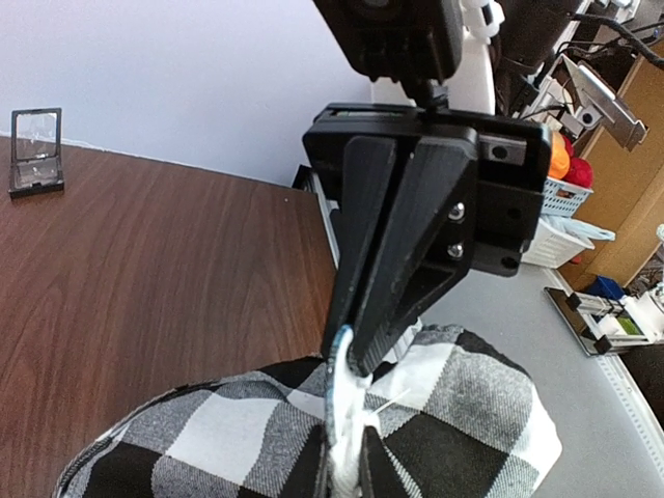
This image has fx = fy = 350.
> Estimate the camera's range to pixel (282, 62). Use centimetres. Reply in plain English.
Looks like 43.8 cm.
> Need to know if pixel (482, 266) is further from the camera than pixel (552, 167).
No
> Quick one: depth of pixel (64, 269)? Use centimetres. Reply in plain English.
24.7 cm or so.
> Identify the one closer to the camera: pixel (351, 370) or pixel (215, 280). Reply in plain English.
Pixel (351, 370) sits closer.
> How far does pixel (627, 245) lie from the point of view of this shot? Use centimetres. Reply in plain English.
It's 195.4 cm away.
